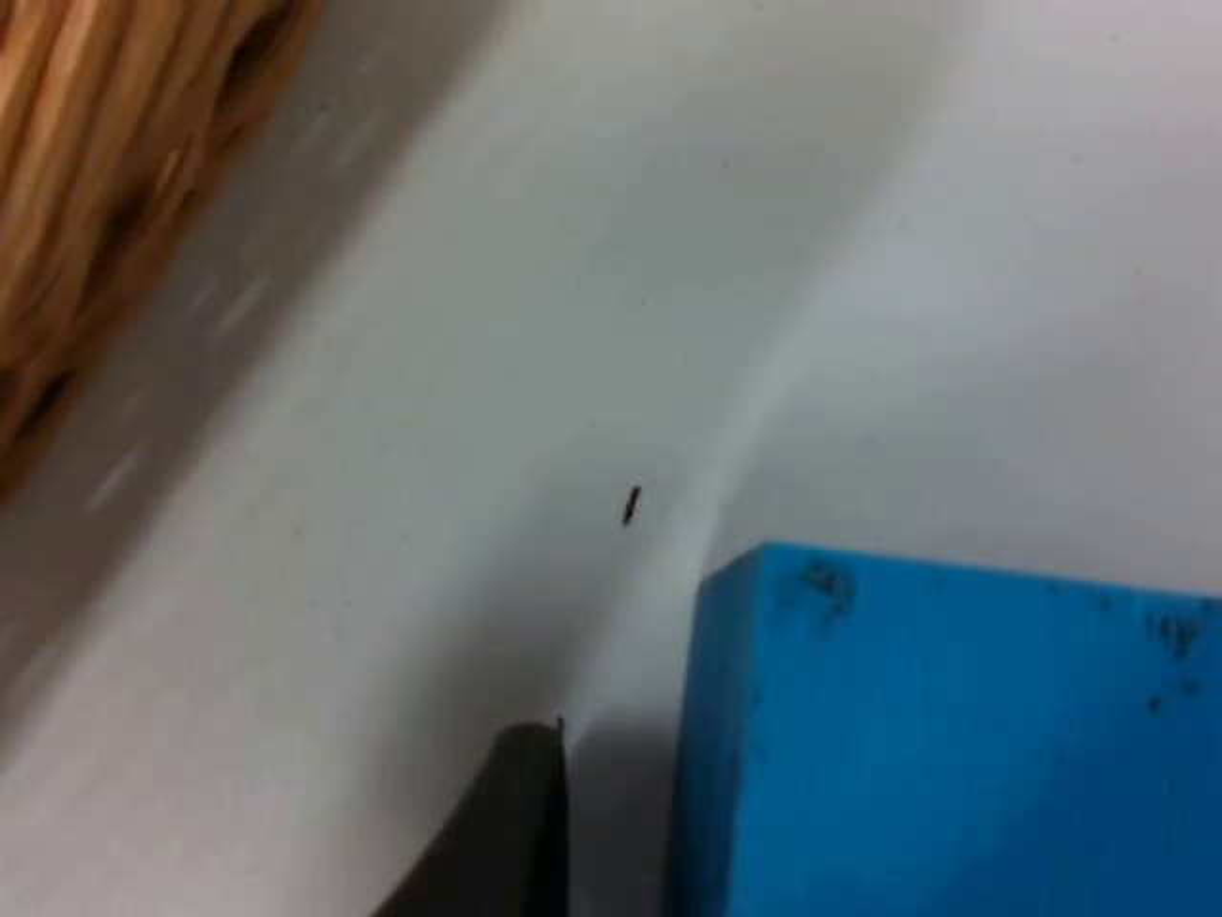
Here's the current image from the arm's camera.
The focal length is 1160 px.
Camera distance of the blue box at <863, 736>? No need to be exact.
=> 80 mm
